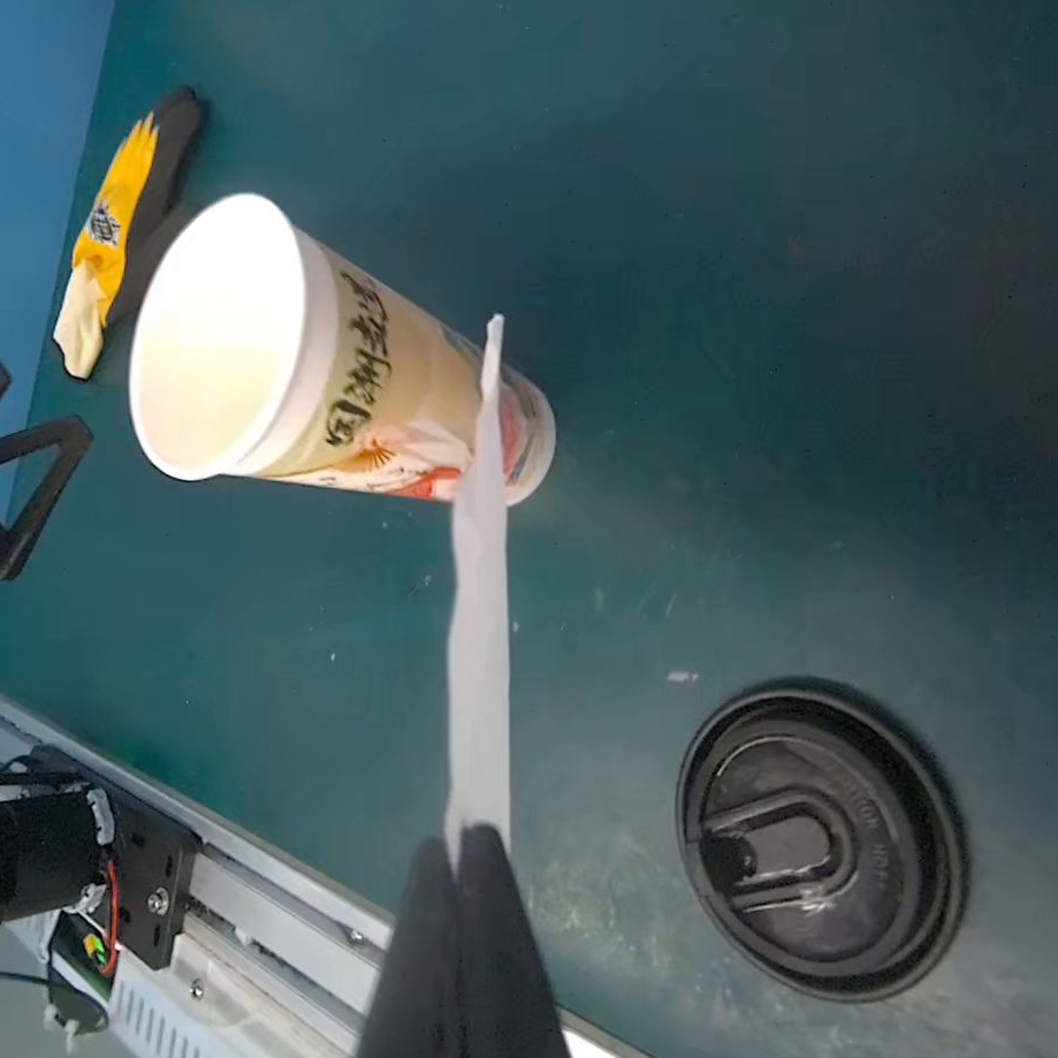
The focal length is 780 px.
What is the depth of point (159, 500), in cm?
53.5
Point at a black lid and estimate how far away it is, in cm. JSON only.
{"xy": [824, 861], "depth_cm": 25.0}
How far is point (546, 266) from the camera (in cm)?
36.9
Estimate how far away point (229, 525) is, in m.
0.48
